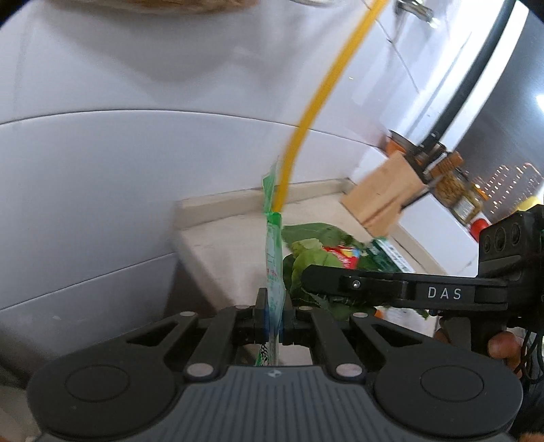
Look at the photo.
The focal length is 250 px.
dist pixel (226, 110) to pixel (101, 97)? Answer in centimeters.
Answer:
15.1 cm.
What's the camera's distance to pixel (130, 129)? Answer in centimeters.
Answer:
20.4 cm.
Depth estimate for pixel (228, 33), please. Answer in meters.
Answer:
0.190 m.
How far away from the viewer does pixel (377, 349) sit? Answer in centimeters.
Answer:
6.7 cm.
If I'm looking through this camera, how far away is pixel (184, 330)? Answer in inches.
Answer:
3.1 in.
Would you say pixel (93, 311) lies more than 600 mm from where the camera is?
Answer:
Nope.
